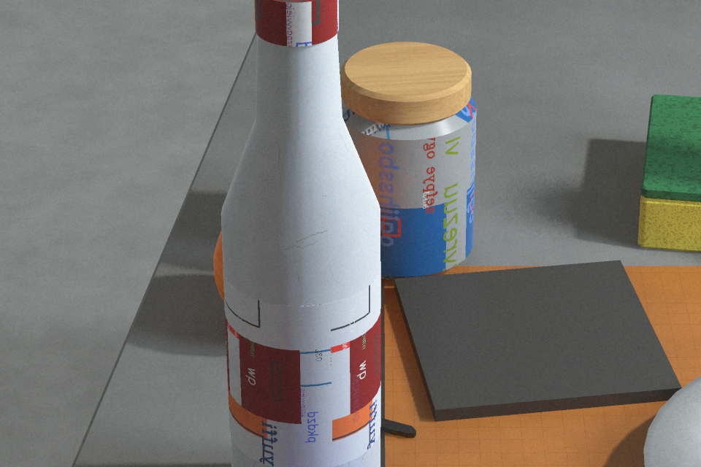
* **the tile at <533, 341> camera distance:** 101.6 centimetres
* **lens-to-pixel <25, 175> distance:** 292.9 centimetres
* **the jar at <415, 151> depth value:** 103.1 centimetres
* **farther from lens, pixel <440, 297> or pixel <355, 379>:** Pixel <440, 297>
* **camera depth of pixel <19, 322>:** 262.7 centimetres
